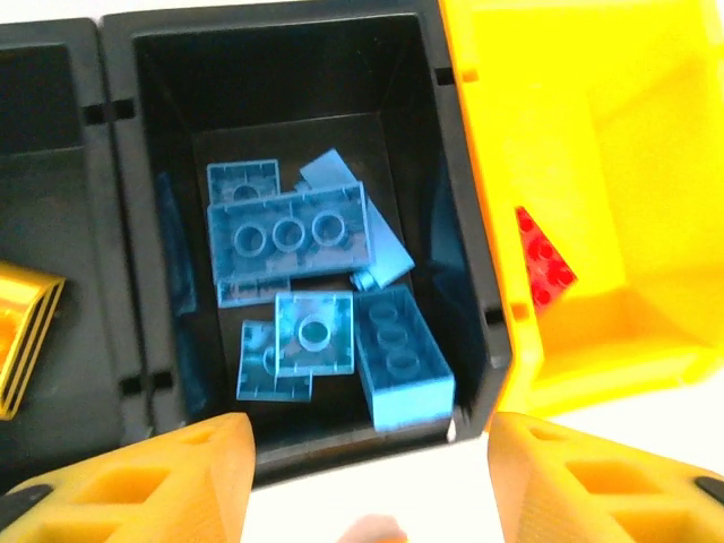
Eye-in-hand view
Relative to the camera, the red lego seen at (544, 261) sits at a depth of 22 cm.
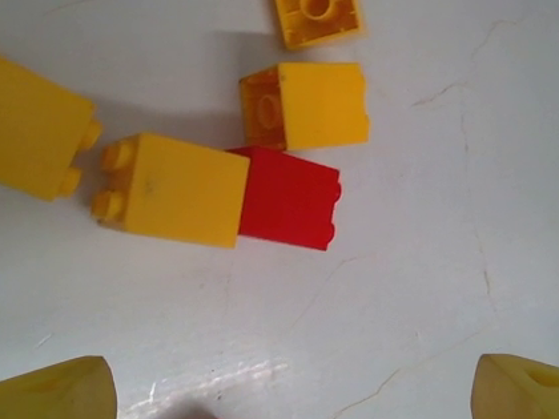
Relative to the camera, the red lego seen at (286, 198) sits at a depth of 19 cm.
